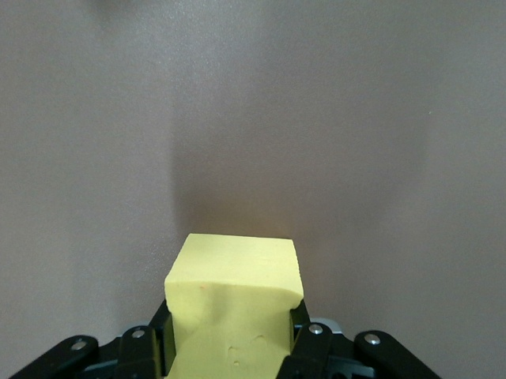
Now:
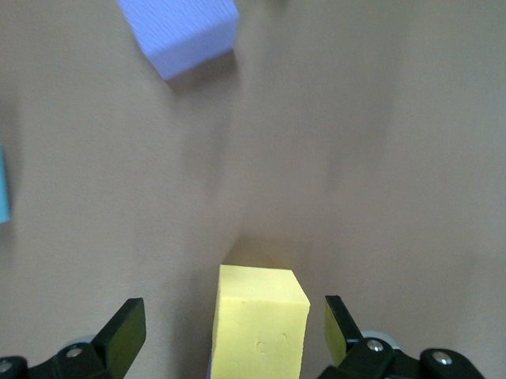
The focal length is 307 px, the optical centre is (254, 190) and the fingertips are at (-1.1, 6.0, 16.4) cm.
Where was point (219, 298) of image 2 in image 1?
[166, 283]
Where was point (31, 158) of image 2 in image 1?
out of view
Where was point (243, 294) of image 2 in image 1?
[205, 276]
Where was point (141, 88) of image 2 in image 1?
out of view
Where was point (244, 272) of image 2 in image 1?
[220, 242]
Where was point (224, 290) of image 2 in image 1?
[178, 269]
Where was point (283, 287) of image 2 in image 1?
[270, 263]
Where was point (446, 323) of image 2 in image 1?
out of view
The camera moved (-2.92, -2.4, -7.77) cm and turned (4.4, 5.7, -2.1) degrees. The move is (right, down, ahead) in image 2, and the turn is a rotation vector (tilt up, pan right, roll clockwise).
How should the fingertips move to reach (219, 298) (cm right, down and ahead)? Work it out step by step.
In image 1: (166, 283)
Lens distortion: small
Corrected for the turn = (166, 283) rotated by (-4.4, -5.7, 2.1) degrees = (125, 309)
Parallax in x = 125 - 219 = -94 px
Pixels from centre = 125 - 254 = -129 px
Depth = (focal length * move right - pixels from centre * move ahead) / parallax = (307 * (-2.92) - (-129) * (-7.77)) / (-94) = (-896.44 - 1002.33) / (-94) = -1898.77 / (-94) = 20.2 cm
Right of the camera = (x - centre x) * depth / focal length = (219 - 254) * 20.2 / 307 = -2.3 cm
Down from the camera = (y - centre y) * depth / focal length = (298 - 190) * 20.2 / 307 = 7.1 cm
From the fingertips = (right, down, depth) - fingertips = (-2.3, 7.1, 20.2) - (-1.1, 6.0, 16.4) = (-1.2, 1.1, 3.8) cm
Would closing now pinch that exact spot? no
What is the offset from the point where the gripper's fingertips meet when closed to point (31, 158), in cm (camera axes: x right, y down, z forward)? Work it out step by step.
In image 1: out of view, so can't triangulate
Depth by eye: about 23.1 cm
Right of the camera: about -17.1 cm
Down from the camera: about -2.5 cm
From the fingertips = (right, down, depth) - fingertips = (-17.1, -2.5, 23.1) - (-1.1, 6.0, 16.4) = (-16.0, -8.5, 6.7) cm
Would closing now pinch that exact spot? no
